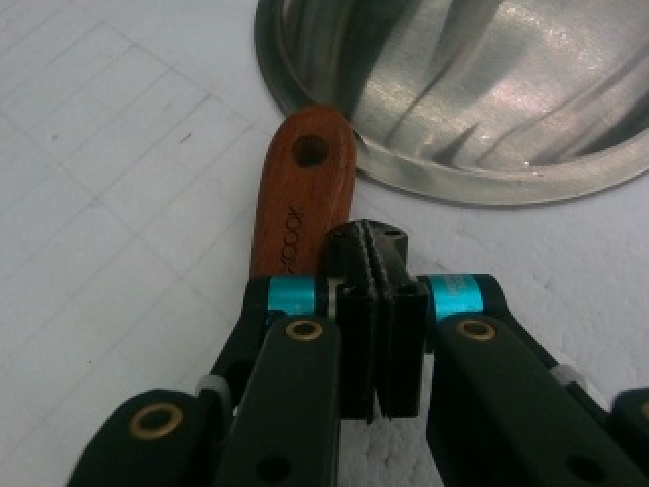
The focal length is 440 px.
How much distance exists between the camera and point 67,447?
0.334 feet

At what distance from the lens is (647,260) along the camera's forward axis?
0.360 feet

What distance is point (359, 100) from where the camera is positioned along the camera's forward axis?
13.2cm

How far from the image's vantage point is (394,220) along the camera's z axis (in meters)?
0.119

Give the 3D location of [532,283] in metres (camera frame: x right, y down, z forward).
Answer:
(0.051, 0.010, 0.109)

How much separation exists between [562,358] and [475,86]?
0.257 ft

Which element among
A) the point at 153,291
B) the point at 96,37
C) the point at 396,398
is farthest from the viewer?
the point at 96,37

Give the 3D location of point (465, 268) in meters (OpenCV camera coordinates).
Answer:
(0.036, 0.006, 0.112)

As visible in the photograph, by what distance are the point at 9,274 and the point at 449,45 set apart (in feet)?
0.479

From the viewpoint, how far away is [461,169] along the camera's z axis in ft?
0.393

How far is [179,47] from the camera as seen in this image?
151mm

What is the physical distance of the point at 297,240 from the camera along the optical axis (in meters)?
0.094

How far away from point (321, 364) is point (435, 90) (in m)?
0.100

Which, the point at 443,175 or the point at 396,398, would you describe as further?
the point at 443,175

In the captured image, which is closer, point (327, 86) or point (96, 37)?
point (327, 86)

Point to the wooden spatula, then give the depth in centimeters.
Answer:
(297, 199), 10.5 centimeters

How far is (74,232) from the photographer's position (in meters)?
0.125

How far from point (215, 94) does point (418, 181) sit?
0.235ft
